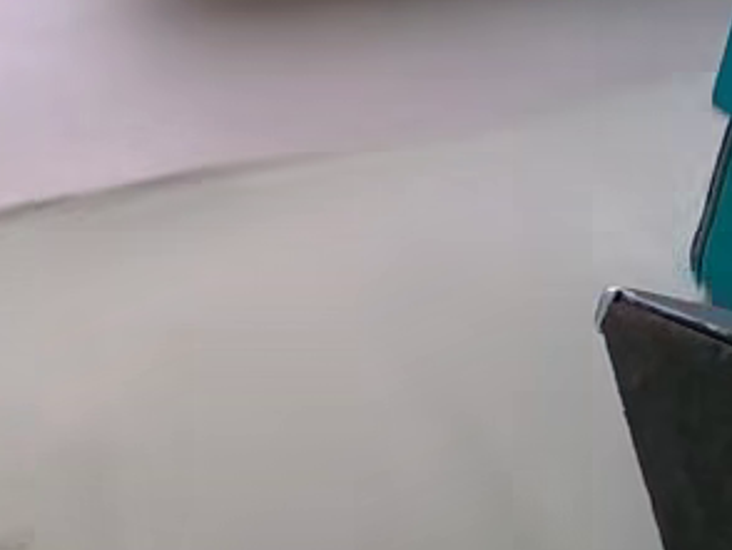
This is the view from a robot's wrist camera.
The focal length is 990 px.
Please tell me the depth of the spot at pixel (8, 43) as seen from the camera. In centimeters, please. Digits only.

36.2

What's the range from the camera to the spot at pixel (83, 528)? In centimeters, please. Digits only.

17.3

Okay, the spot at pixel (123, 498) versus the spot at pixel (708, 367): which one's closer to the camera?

spot at pixel (708, 367)

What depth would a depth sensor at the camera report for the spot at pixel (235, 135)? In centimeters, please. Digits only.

30.0

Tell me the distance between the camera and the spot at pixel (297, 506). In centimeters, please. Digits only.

18.1

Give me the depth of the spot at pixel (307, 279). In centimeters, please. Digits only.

24.0

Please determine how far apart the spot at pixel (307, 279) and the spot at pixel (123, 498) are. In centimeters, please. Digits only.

7.9

